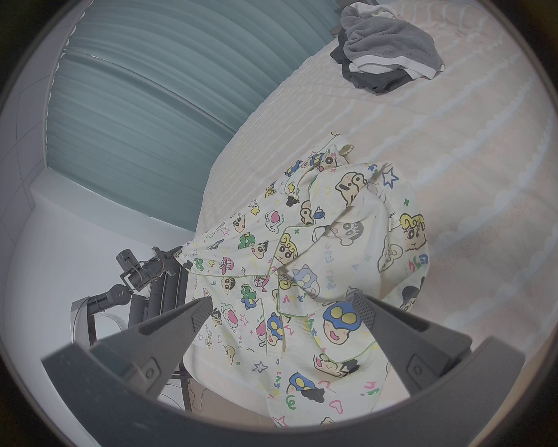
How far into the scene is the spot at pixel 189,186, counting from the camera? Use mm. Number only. 1671
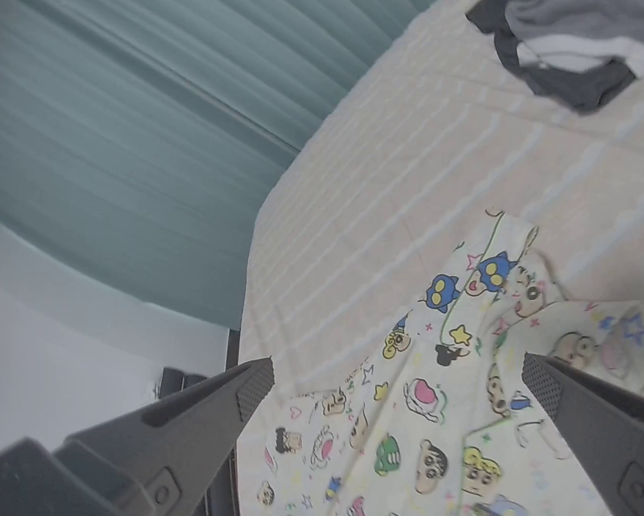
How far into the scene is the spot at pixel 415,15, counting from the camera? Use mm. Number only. 948
